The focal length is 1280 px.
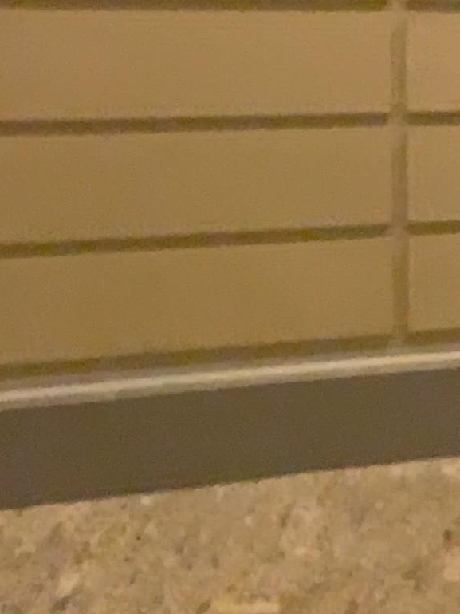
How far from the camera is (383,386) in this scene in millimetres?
3475

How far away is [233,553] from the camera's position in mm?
2814

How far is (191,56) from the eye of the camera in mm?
3232

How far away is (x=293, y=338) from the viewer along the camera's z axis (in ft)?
11.2

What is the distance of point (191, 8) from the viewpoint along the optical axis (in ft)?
10.6

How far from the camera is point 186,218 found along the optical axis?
3280mm

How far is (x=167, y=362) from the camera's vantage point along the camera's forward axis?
10.9 feet

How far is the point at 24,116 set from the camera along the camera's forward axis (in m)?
3.12
